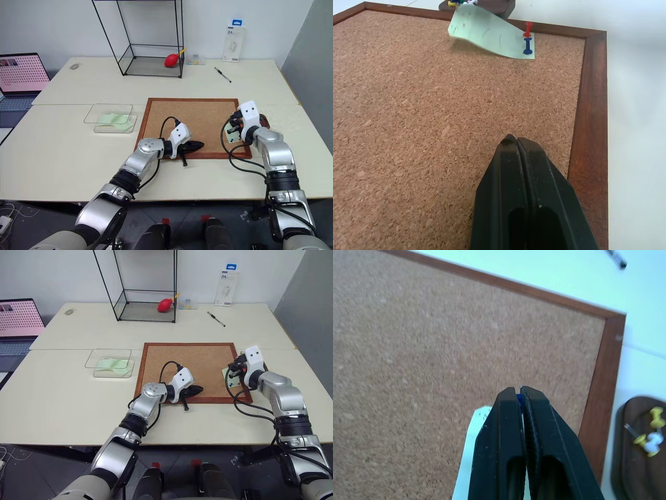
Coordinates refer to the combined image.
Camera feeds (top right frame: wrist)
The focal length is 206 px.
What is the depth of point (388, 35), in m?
0.199
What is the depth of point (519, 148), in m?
0.085
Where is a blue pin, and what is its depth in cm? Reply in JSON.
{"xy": [528, 49], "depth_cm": 17.4}
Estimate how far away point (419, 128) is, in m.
0.118
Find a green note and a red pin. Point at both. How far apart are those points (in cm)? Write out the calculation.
Green note: at (489, 31), depth ≈ 18.7 cm
Red pin: at (528, 28), depth ≈ 19.2 cm
Gap in the image plane ≈ 3.6 cm
Depth gap = 19.2 - 18.7 = 0.5 cm
Total distance = √(gap in the image plane² + depth gap²) = √(3.6² + 0.5²) = 3.6 cm
